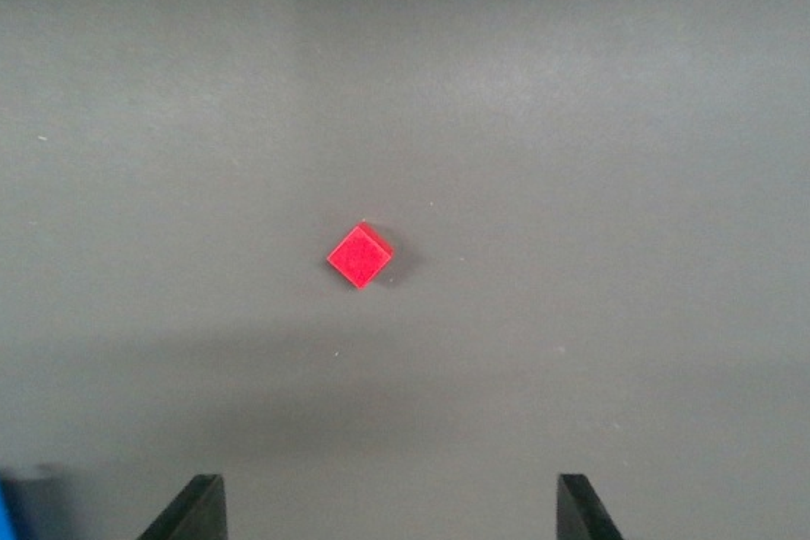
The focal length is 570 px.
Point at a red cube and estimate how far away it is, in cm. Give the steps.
Location: (361, 254)
Edge pixels: (342, 277), (380, 235)
Size in the image = √((380 - 342)² + (277 - 235)²) = 57 px
Real size ≈ 4.4 cm
Depth = focal length × real size / size in the image = 570 × 4.4 / 57 = 44.0 cm
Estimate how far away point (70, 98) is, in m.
0.436
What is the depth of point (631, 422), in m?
0.484
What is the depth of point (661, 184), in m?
0.443
